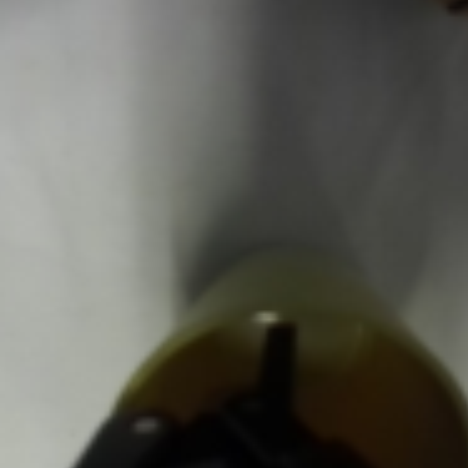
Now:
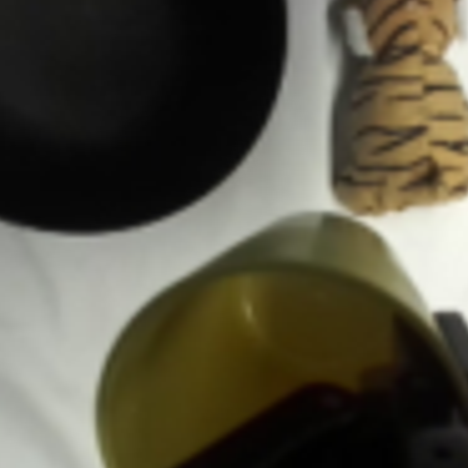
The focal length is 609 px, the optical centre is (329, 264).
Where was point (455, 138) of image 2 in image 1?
out of view
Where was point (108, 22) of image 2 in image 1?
out of view
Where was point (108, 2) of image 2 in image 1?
out of view
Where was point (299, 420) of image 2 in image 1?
on the gripper
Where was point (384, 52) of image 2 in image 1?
out of view
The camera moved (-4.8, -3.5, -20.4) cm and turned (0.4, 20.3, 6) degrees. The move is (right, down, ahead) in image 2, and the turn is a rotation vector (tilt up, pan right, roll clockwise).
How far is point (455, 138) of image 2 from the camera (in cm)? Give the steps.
In image 1: out of view, so can't triangulate
Estimated depth ≈ 32.3 cm
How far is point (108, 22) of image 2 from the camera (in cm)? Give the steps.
In image 1: out of view, so can't triangulate
Estimated depth ≈ 29.8 cm
